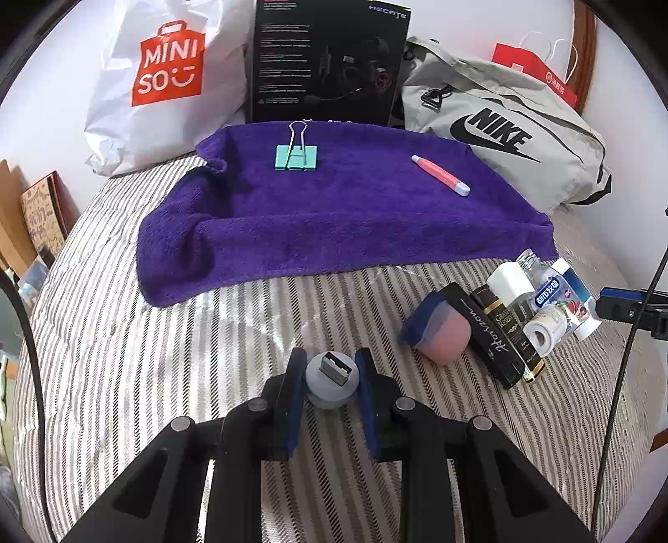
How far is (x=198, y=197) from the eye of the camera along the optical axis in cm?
14.7

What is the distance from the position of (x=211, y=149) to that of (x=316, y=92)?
0.188 m

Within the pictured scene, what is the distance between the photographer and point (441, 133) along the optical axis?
12.15 inches

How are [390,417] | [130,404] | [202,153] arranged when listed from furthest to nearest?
1. [202,153]
2. [130,404]
3. [390,417]

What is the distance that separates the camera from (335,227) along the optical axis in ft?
0.470

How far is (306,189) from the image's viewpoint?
21.7 centimetres

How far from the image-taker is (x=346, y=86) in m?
0.278

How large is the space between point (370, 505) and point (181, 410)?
3.97 inches

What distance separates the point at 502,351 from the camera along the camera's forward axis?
0.420 ft

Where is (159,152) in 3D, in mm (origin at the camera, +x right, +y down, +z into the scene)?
(-215, -173, 235)

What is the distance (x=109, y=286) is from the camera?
140 mm

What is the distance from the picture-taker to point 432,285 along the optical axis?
169 millimetres

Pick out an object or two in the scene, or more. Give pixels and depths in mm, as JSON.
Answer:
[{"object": "green binder clip", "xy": [297, 157], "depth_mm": 235}, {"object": "striped bedcover", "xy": [125, 355], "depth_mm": 113}, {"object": "grey USB adapter", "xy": [335, 376], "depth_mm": 97}, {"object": "pink tube", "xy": [441, 175], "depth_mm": 258}]

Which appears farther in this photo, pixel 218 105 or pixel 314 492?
pixel 218 105

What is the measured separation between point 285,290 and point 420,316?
0.080 m

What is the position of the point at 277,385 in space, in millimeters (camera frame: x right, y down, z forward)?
(-19, 35, 88)

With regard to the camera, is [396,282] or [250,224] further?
[396,282]

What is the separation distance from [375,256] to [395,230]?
0.070 ft
